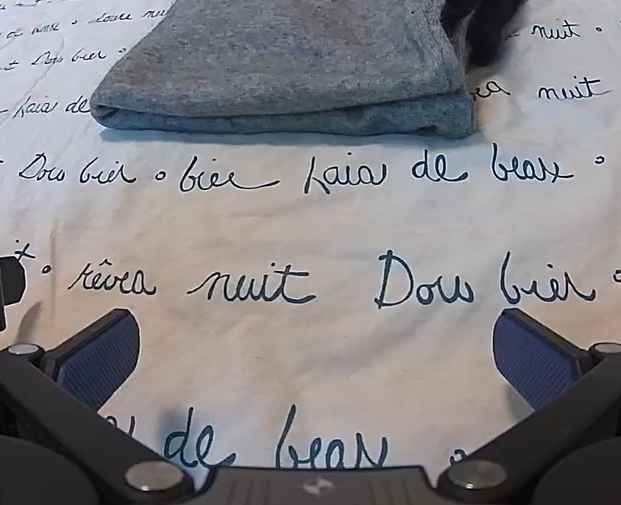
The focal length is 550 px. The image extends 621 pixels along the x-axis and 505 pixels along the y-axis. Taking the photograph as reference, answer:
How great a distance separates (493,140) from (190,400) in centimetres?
17.0

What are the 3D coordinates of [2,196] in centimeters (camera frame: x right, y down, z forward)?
(-16.7, -2.6, 26.4)

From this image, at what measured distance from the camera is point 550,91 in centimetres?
26.2

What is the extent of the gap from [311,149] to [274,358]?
0.112 m

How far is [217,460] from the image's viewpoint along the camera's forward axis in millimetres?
157

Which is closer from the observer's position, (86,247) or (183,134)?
(86,247)

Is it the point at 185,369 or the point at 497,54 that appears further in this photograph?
the point at 497,54

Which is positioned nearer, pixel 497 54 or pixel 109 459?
pixel 109 459

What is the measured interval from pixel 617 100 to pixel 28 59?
0.424 meters

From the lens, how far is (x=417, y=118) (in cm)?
23.9

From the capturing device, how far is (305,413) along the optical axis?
0.538 ft

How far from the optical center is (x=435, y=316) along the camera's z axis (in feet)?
0.595

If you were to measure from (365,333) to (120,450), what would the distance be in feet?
0.407

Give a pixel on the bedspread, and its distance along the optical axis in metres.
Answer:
[397,223], 0.213 metres

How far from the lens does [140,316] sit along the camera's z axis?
0.198 metres

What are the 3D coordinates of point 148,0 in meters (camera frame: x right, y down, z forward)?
(-0.142, -0.215, 0.428)

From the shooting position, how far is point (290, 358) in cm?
17.8

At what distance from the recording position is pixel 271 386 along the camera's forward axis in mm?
172
